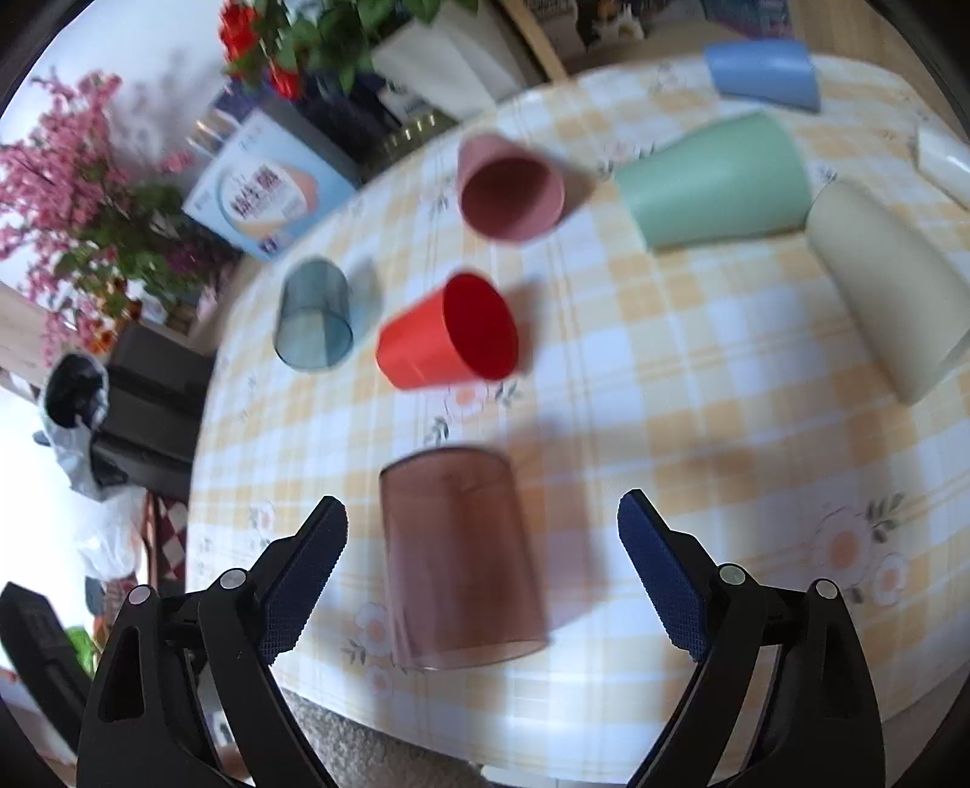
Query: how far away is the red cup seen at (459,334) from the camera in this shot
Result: 19 cm
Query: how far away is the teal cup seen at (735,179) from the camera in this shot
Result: 13 cm
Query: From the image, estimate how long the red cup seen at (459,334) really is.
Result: 8 cm
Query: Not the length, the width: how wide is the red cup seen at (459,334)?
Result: 5 cm
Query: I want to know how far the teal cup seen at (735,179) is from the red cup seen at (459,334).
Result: 17 cm
